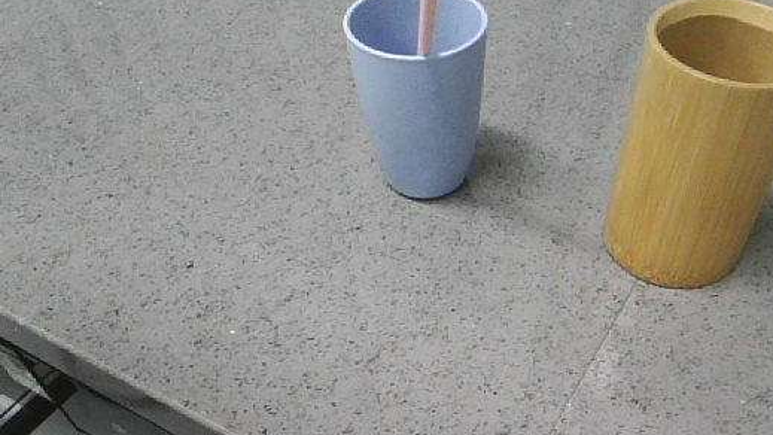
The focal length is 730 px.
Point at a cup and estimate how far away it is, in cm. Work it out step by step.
Pixel: (419, 100)
Edges: (357, 88), (482, 95)
Span in the image = √((482 − 357)² + (95 − 88)²) = 125 px
True span ≈ 7.0 cm
Depth = focal length × true span / span in the image = 730 × 7.0 / 125 = 40.9 cm
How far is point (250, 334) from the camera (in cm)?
39.5
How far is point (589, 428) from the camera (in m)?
0.360
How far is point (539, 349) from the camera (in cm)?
39.1
